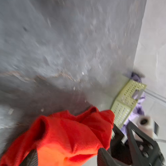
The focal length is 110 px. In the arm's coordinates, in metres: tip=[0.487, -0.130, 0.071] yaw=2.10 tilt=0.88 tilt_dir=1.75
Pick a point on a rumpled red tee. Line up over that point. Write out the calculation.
Rumpled red tee: at (64, 128)
Where the gripper would land: (50, 141)
Gap right in the image: about 0.023 m
Gap up in the image: about -0.012 m, ignoring height (the point only appears above the landing spot because of the viewpoint)
Image right, in the arm's axes = (cos(yaw), sin(yaw)) = (cos(2.10), sin(2.10)) = (-0.505, 0.863)
Image up, in the arm's axes = (-sin(yaw), cos(yaw)) = (-0.863, -0.505)
Move = gap right * image right + gap up * image up = 0.023 * (-0.505, 0.863) + (-0.012) * (-0.863, -0.505) = (-0.001, 0.026) m
Goal = tip + move = (0.487, -0.130) + (-0.001, 0.026) = (0.486, -0.104) m
Distance to move = sqrt((-0.001)^2 + 0.026^2) = 0.026 m
Lined up before the move (within 0.02 m)? 0.026 >= 0.02, so no
